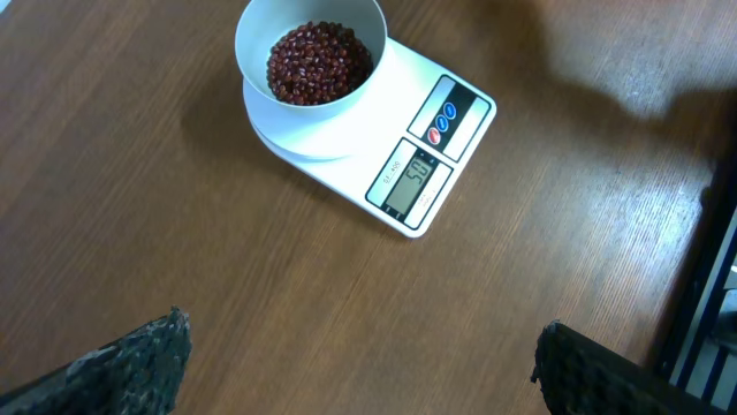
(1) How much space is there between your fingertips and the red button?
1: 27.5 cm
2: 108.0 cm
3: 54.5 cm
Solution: 1: 27.5 cm
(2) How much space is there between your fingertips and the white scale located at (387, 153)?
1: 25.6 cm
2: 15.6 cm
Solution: 1: 25.6 cm
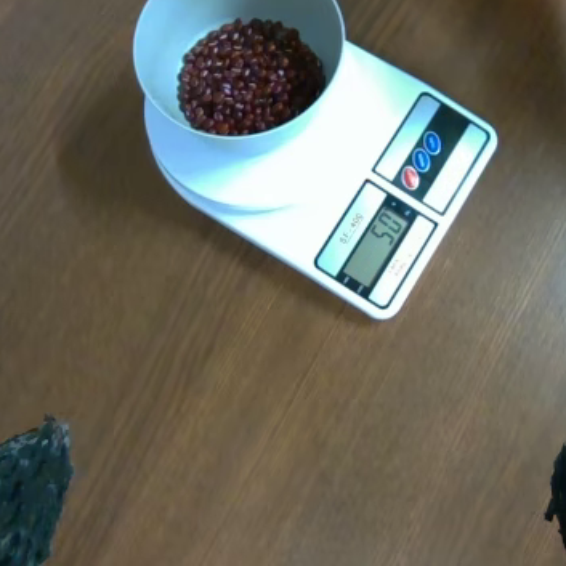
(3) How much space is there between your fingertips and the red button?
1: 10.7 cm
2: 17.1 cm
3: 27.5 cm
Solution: 3: 27.5 cm
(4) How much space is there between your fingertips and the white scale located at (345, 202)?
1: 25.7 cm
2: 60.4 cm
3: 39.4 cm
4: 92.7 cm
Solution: 1: 25.7 cm
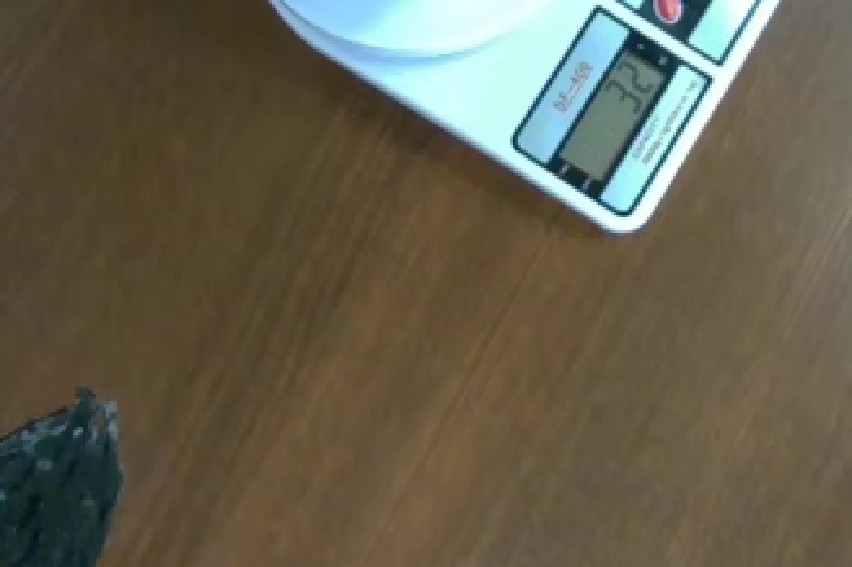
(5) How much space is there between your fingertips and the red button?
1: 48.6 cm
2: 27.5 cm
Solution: 2: 27.5 cm
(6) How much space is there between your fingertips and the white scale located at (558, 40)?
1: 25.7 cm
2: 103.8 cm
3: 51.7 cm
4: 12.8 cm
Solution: 1: 25.7 cm
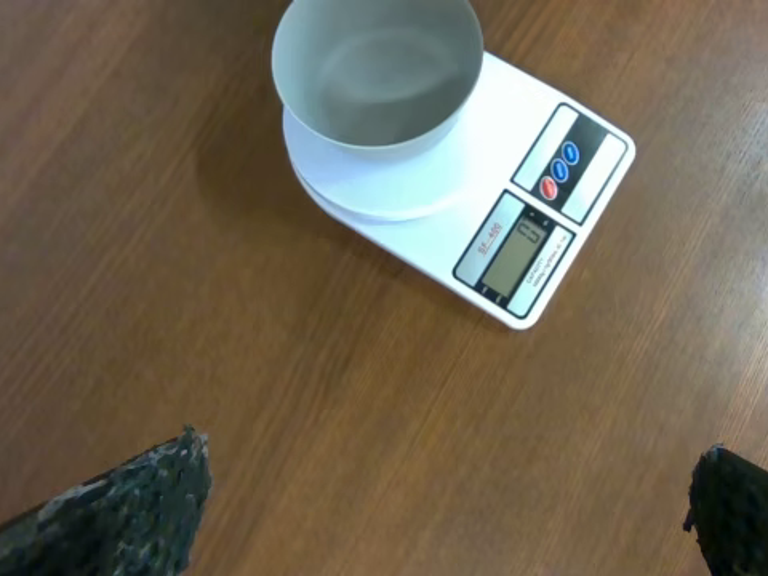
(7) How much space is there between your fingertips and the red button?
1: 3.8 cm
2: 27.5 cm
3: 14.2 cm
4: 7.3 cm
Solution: 2: 27.5 cm
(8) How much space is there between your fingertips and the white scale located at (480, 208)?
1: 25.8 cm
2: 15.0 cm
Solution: 1: 25.8 cm
